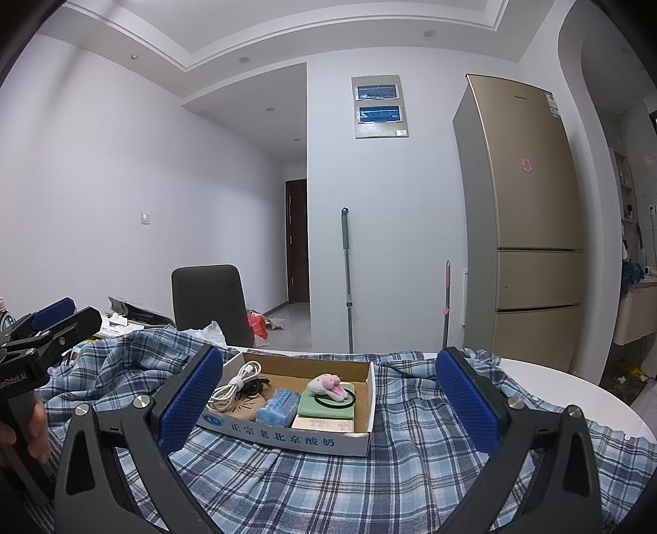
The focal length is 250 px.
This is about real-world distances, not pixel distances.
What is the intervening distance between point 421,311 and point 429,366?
1.089 metres

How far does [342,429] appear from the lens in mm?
249

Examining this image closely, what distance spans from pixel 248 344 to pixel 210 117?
237.8 cm

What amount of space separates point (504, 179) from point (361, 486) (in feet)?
3.549

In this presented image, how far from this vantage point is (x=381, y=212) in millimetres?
1403

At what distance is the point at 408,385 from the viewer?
1.168 ft

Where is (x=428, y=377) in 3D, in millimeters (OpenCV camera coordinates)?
(164, 168, 363)

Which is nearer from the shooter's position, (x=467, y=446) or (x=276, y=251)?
(x=467, y=446)

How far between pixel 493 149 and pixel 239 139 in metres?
2.968

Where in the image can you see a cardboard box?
[288, 436]

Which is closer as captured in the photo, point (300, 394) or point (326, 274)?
point (300, 394)

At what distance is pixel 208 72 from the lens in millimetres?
1403

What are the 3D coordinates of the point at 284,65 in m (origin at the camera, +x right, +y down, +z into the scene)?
(-0.329, -1.618, 1.439)

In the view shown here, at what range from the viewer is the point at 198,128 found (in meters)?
2.020

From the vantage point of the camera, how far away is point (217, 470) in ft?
0.620

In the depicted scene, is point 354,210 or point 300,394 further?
point 354,210

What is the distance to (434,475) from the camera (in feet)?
0.590

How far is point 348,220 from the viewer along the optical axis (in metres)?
1.455
